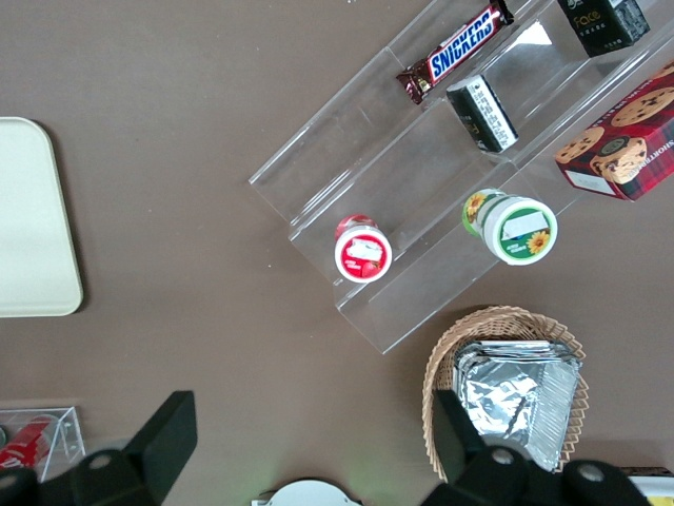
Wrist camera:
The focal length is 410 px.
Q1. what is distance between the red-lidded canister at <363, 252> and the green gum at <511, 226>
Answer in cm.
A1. about 13.3 cm

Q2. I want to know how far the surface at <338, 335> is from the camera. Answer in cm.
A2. about 60.4 cm

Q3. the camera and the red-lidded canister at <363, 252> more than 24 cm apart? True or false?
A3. true

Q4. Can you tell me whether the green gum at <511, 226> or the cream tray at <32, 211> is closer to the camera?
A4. the green gum

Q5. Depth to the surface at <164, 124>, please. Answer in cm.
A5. about 51.3 cm

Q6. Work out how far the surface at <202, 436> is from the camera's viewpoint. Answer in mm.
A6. about 646 mm

